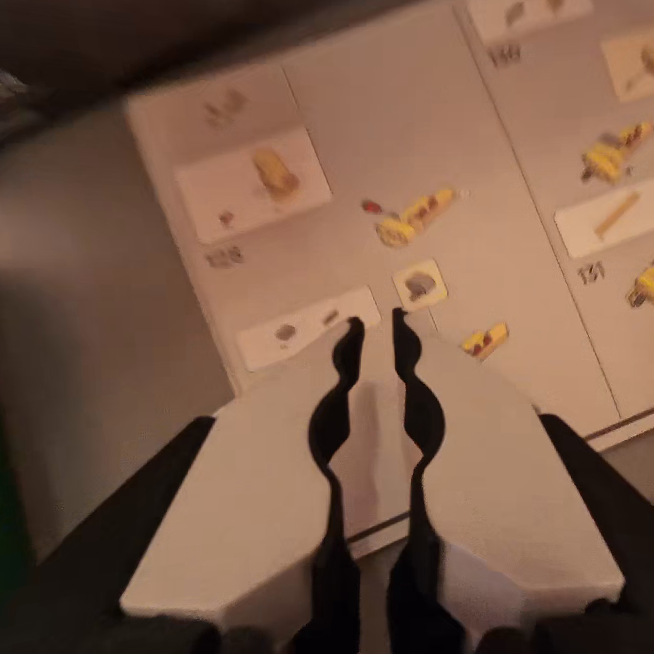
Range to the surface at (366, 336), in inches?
I'd estimate 7.8 in.
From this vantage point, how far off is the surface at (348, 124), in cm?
Its depth is about 21.0 cm.
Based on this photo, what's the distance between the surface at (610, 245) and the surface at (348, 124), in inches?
Roughly 4.5 in in a straight line.
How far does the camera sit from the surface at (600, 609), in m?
About 0.057 m.
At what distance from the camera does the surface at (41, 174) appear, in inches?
8.3 in, roughly.
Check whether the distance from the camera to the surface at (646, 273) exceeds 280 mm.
no
